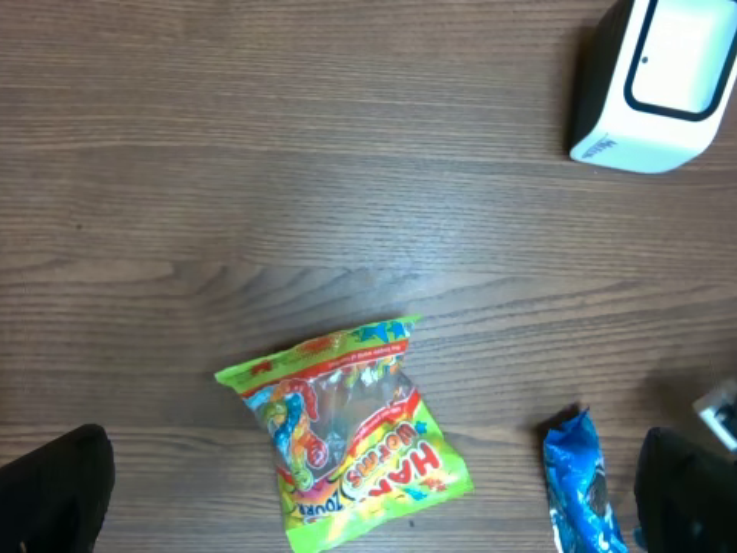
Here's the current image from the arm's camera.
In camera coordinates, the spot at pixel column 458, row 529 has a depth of 39.2 centimeters.
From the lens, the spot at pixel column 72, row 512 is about 8.0 centimeters away.
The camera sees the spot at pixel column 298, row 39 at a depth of 39.0 centimeters.
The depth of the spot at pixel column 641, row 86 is 34.6 centimeters.
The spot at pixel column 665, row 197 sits 42.1 centimeters from the camera.
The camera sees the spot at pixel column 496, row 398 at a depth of 39.9 centimeters.
